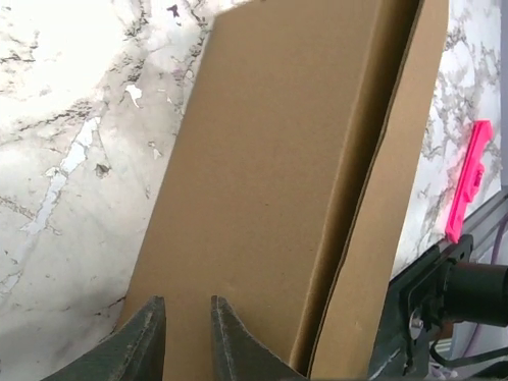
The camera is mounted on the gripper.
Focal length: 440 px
* **sensor-to-box at pixel 272,234 distance:** 0.156 m
* **hand lateral shift for the box at pixel 272,234:** right 0.030 m
